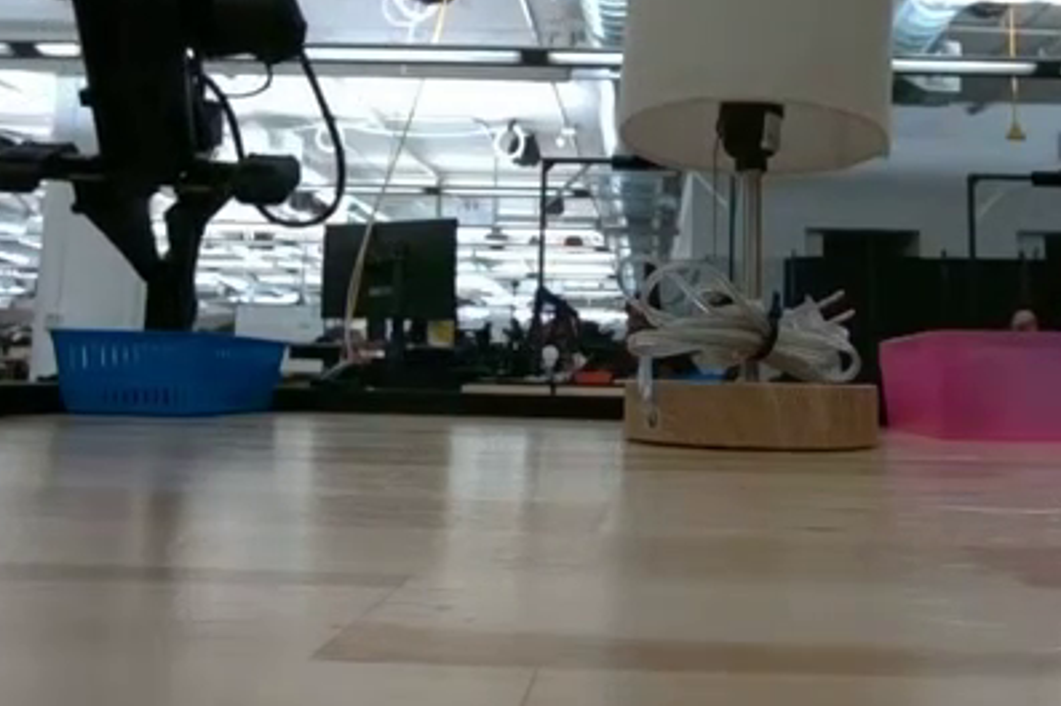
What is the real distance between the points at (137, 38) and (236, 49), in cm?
6.9
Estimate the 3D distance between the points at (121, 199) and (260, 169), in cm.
10.0
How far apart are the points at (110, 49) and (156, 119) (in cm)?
4.7
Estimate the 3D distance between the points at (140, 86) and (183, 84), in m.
0.029
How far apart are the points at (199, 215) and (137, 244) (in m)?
0.060
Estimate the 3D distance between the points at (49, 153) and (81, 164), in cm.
1.9
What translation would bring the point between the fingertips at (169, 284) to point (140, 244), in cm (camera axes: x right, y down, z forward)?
-0.6, -2.7, -2.6
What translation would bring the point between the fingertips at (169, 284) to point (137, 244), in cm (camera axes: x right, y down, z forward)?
-0.6, -2.7, -2.9
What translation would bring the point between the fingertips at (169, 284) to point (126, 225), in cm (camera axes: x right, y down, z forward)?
-0.6, -3.9, -4.1
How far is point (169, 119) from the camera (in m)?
0.556
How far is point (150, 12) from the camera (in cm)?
52.6
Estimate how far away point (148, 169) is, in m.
0.557
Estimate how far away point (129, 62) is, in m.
0.529
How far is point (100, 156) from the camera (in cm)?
55.0
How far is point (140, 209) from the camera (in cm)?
60.1
